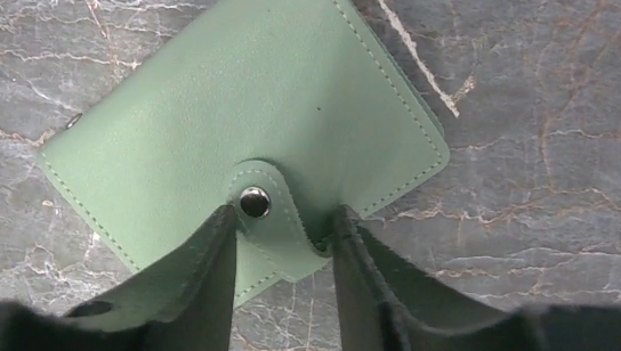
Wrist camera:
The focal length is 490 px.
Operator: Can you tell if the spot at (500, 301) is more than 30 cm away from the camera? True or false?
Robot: false
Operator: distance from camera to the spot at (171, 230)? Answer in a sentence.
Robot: Along the camera's viewing axis, the spot at (171, 230) is 15.6 cm out.
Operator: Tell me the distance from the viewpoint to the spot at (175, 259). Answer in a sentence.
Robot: Looking through the camera, the spot at (175, 259) is about 10.0 cm away.
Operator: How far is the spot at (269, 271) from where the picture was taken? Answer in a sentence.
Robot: The spot at (269, 271) sits 15.8 cm from the camera.
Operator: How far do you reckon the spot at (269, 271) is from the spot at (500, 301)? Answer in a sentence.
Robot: The segment joining the spot at (269, 271) and the spot at (500, 301) has a length of 7.8 cm.
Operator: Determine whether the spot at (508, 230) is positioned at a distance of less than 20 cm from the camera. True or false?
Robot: true
